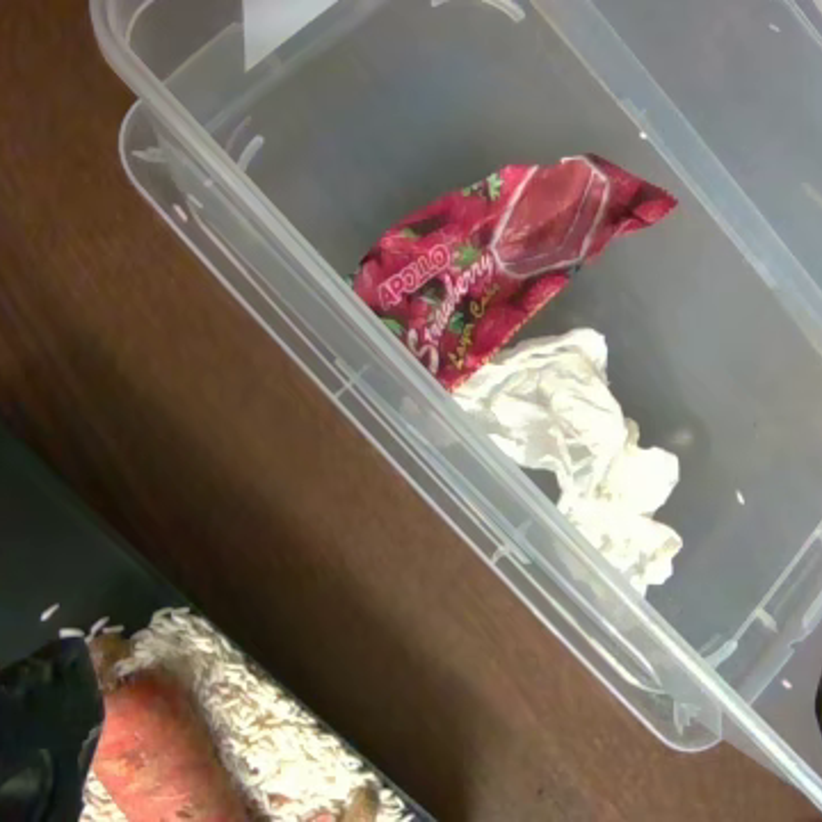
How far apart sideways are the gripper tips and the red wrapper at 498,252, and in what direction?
1.3 centimetres to the right
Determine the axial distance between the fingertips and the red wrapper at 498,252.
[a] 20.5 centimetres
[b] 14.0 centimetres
[a]
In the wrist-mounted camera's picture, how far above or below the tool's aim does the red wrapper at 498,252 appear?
0.4 centimetres up
